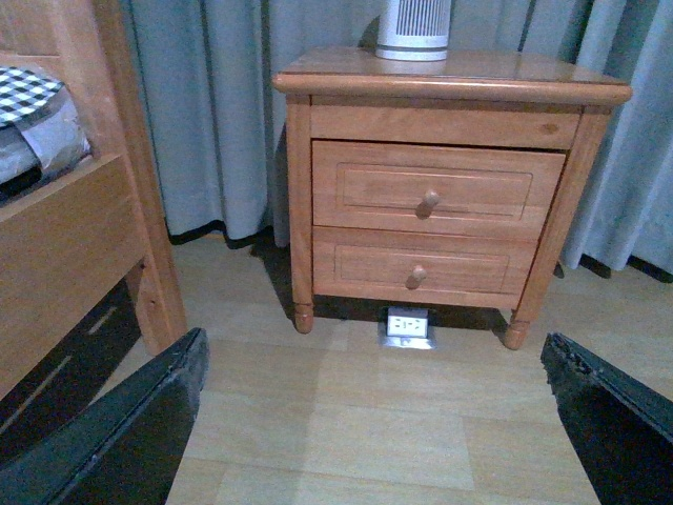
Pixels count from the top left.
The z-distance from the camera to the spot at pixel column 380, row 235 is 27 in.
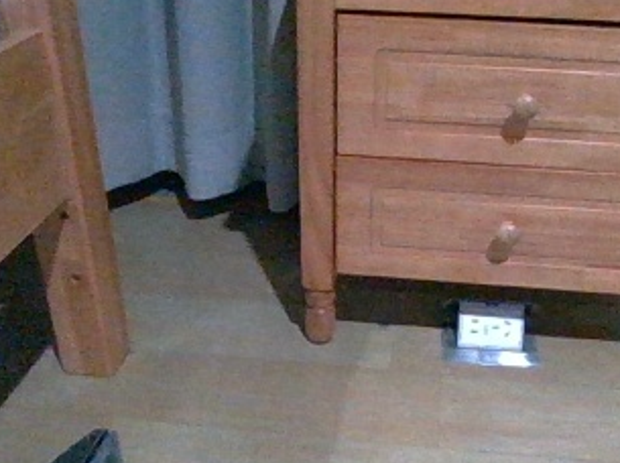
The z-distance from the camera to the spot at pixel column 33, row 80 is 28 in.
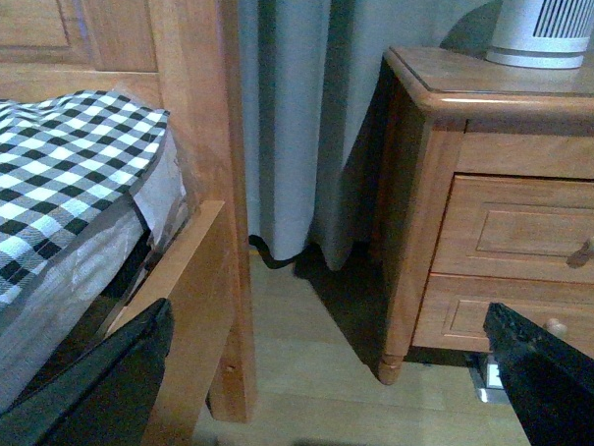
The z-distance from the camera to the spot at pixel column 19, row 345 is 8 in.
